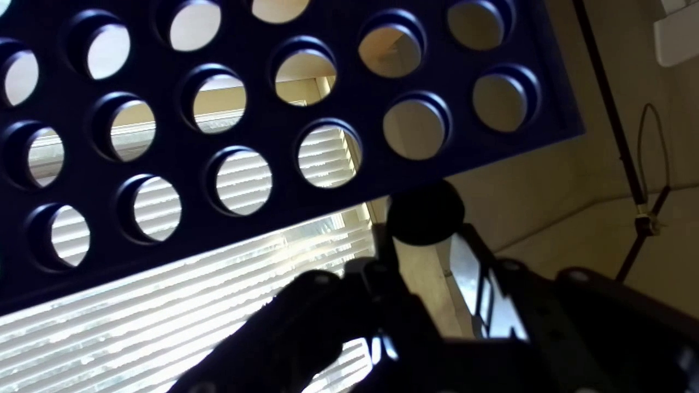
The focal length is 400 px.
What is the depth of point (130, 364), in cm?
58.7
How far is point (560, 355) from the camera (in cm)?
8.0
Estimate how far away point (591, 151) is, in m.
1.06
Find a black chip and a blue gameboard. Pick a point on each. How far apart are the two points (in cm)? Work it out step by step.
Black chip: at (426, 209), depth ≈ 16.2 cm
Blue gameboard: at (276, 134), depth ≈ 15.0 cm
Difference in the image plane ≈ 6.5 cm
Depth difference = 16.2 − 15.0 = 1.2 cm
Total distance = √(difference in the image plane² + depth difference²) = √(6.5² + 1.2²) = 6.6 cm
